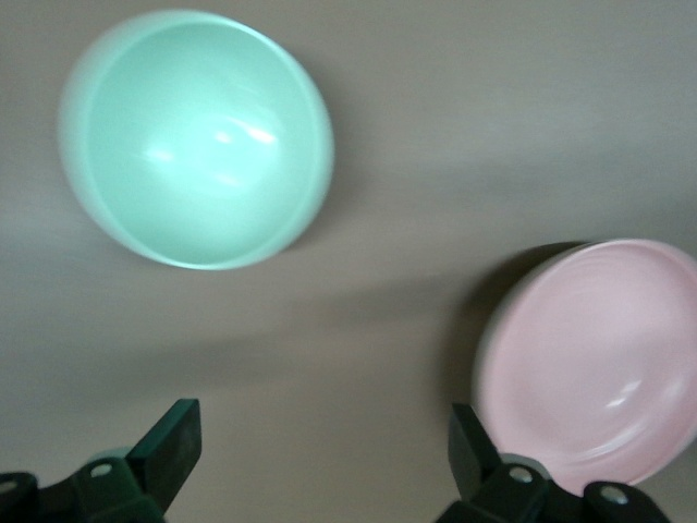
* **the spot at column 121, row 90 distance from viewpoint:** 23.0 cm.
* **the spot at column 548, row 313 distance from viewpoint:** 29.9 cm.
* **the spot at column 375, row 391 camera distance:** 31.5 cm.
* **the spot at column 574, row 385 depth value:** 31.0 cm.
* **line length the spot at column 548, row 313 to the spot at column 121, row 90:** 30.4 cm.
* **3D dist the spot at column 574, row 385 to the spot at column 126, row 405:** 32.5 cm.
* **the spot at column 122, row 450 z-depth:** 29.9 cm.
